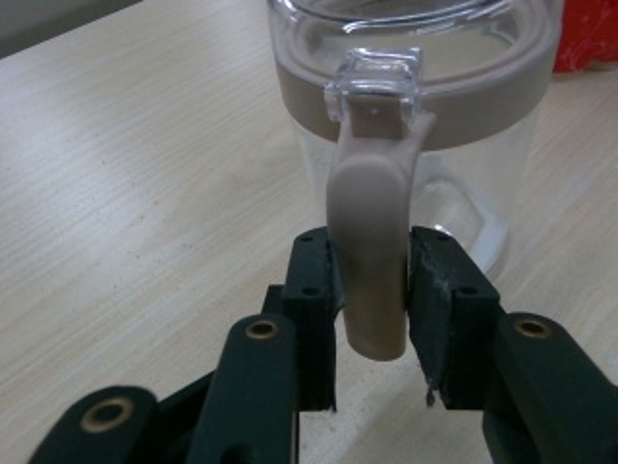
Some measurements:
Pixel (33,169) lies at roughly 29.5 cm from the camera.
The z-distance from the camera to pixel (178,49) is 39.2 cm.
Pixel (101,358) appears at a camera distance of 18.1 cm.
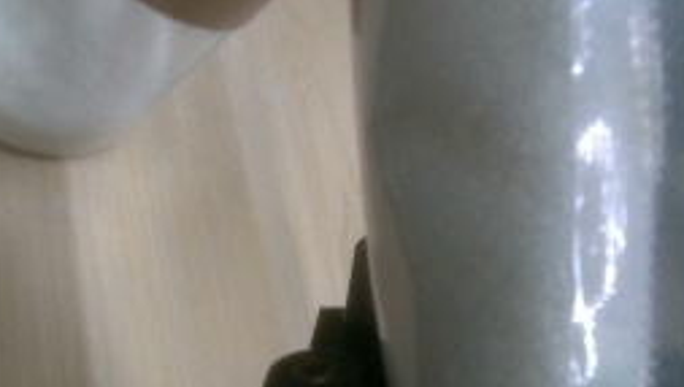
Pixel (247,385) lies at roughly 21.6 cm from the camera.
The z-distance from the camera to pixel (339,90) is 36.6 cm.
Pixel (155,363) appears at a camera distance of 19.4 cm.
